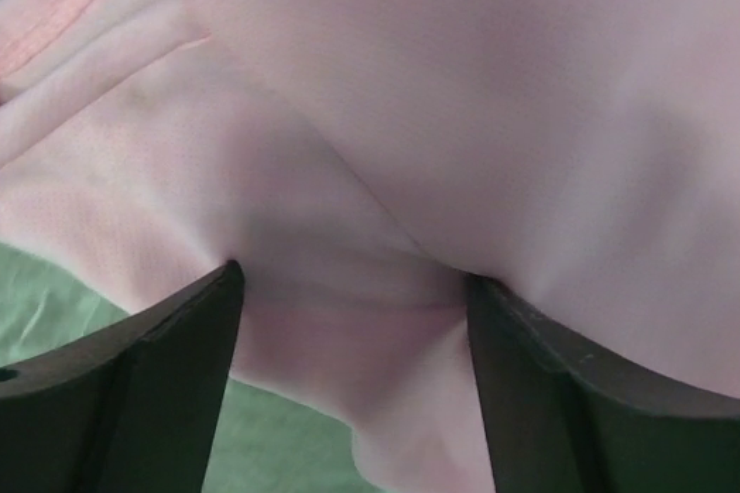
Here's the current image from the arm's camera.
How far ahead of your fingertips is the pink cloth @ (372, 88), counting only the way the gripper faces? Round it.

2 cm ahead.

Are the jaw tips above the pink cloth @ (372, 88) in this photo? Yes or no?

No.

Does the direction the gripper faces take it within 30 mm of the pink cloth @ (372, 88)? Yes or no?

no

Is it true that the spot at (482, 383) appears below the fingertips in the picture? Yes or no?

Yes.

